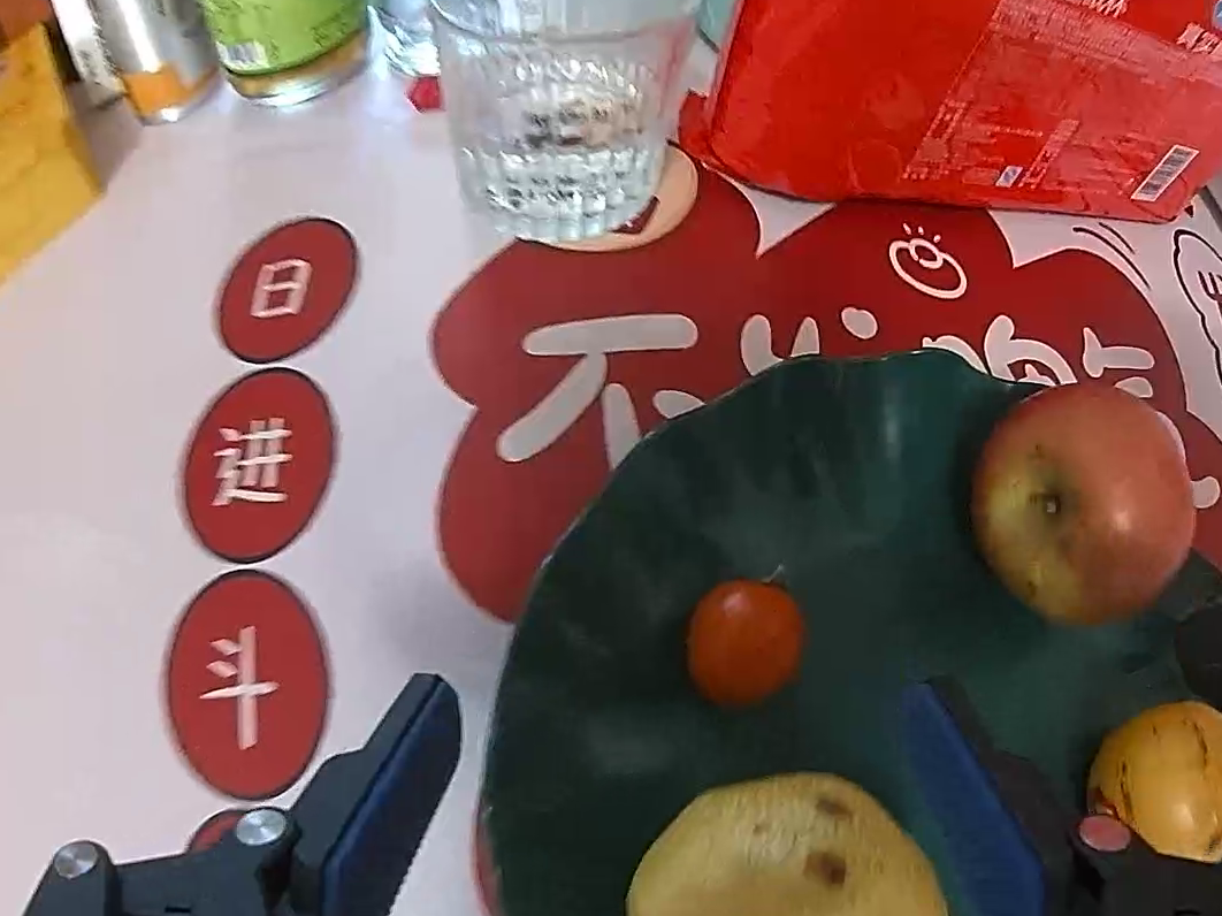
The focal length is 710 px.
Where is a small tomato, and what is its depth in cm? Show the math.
Location: (743, 644)
Endpoints: (745, 579), (745, 705)
Apparent size = 705 - 579 = 126 px
Physical size ≈ 3.0 cm
Distance from the camera = focal length × physical size / apparent size = 710 × 3.0 / 126 = 16.9 cm
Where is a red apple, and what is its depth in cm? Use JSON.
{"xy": [1083, 506], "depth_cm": 15.4}
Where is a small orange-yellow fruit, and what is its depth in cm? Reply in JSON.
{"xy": [1169, 794], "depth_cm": 13.8}
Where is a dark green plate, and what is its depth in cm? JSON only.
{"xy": [795, 506], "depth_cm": 18.7}
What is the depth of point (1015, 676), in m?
0.186
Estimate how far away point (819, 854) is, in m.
0.114
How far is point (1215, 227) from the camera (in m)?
0.316
